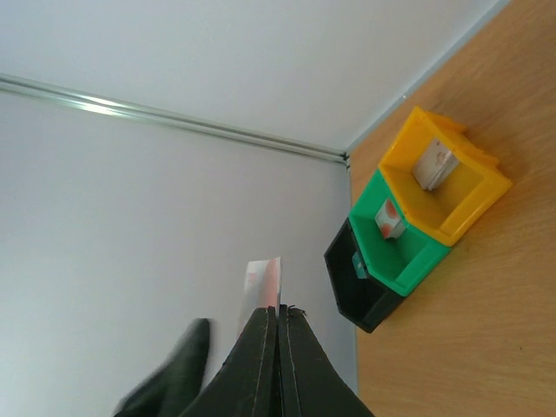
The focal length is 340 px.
For this photo, is the spot at (x=416, y=334) or the spot at (x=349, y=232) closer to the camera? Answer in a sentence. -> Depth-wise, of the spot at (x=416, y=334) and the spot at (x=349, y=232), the nearer is the spot at (x=416, y=334).
For this photo, is the spot at (x=507, y=164) or the spot at (x=421, y=82) closer to the camera? Answer in a sentence. -> Depth-wise, of the spot at (x=507, y=164) and the spot at (x=421, y=82), the nearer is the spot at (x=507, y=164).
For this photo, is the spot at (x=511, y=244) or the spot at (x=307, y=178) closer to the camera? Answer in a sentence. -> Depth-wise, of the spot at (x=511, y=244) and the spot at (x=307, y=178), the nearer is the spot at (x=511, y=244).
In this picture, how far from the camera is the spot at (x=163, y=156)? Answer in a sentence. -> Looking through the camera, the spot at (x=163, y=156) is about 78.2 cm away.
Quick check: how far is the spot at (x=511, y=244) from the spot at (x=163, y=156)? Answer in a sentence. -> The actual distance between the spot at (x=511, y=244) and the spot at (x=163, y=156) is close to 67.7 cm.
